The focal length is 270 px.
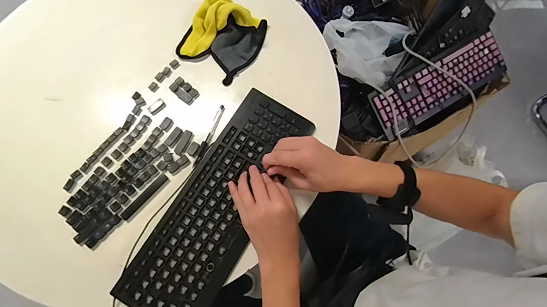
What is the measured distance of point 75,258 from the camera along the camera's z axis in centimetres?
45.7

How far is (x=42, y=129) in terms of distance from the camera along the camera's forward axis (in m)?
0.524

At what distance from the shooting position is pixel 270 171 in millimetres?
441

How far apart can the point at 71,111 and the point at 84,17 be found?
21.5 cm

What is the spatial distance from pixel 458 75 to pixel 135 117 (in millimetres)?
868

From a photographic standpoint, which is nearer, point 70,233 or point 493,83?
point 70,233

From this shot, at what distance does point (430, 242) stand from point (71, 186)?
1.149m

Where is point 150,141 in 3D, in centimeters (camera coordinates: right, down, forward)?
(-23.3, -2.3, 50.5)

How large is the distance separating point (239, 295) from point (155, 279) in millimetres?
239

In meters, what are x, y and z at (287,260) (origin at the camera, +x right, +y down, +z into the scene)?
(0.021, 0.161, 0.403)

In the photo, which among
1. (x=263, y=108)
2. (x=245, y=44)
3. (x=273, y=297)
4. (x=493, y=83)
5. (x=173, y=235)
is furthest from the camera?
(x=493, y=83)

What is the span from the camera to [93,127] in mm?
559

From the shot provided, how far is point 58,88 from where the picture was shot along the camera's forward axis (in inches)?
21.57

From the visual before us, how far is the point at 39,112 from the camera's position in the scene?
529 mm

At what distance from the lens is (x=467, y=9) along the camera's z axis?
32.07 inches

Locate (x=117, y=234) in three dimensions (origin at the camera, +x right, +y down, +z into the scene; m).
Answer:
(-0.270, 0.140, 0.462)

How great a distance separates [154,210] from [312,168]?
28.5cm

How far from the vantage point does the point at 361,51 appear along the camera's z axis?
0.783 m

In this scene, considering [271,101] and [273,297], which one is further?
[271,101]

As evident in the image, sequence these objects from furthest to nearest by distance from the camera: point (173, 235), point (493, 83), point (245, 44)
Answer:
point (493, 83), point (245, 44), point (173, 235)

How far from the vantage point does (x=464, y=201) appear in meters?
0.418

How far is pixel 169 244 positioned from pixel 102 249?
12.4 centimetres

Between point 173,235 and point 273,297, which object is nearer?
point 273,297
